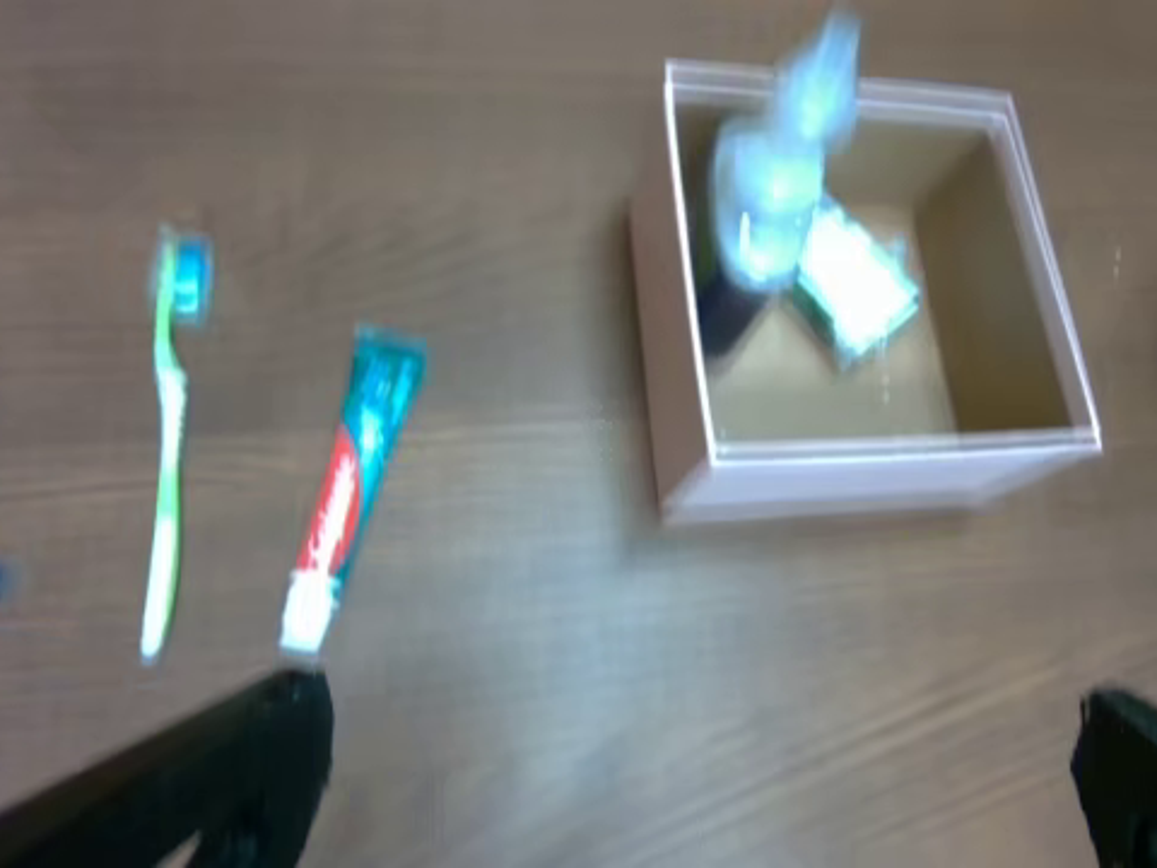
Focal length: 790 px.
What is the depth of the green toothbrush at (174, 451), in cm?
37.5
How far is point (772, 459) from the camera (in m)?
0.31
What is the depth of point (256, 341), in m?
0.38
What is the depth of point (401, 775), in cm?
33.7
